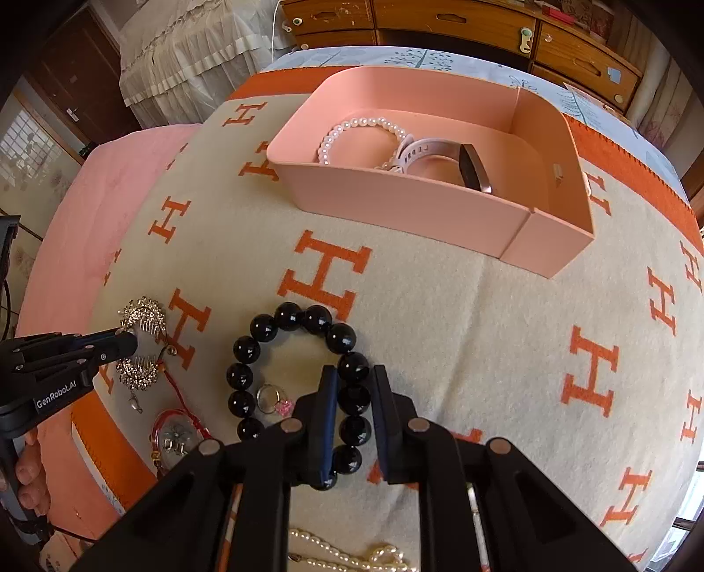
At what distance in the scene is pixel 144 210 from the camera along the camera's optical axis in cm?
21.6

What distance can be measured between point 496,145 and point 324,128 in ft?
0.439

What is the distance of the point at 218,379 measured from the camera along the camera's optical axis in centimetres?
14.4

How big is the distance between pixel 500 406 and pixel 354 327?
8.8 cm

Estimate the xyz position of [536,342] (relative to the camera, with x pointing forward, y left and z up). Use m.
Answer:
(0.119, -0.098, -0.021)

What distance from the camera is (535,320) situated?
4.82 inches

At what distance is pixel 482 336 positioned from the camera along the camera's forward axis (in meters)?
0.126

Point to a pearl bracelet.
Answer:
[361, 123]

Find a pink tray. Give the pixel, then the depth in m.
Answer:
[396, 207], 0.130 m

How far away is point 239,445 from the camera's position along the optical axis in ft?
0.233

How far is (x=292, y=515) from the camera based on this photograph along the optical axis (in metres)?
0.113

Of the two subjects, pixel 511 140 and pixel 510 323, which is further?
pixel 511 140

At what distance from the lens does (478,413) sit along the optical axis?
0.377ft

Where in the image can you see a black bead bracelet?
[286,317]

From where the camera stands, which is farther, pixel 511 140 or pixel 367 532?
pixel 511 140

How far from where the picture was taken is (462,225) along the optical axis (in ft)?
0.406

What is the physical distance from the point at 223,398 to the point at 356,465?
0.283ft

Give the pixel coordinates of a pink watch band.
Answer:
(436, 148)

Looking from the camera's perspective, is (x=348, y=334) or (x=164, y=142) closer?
(x=348, y=334)

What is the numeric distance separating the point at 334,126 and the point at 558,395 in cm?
24.1

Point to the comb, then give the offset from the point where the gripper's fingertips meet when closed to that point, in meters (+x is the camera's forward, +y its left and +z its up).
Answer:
[143,313], offset (0.042, 0.172, 0.029)

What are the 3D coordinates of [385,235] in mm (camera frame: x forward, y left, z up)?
(152, -19, 40)

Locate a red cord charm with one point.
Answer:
[176,434]
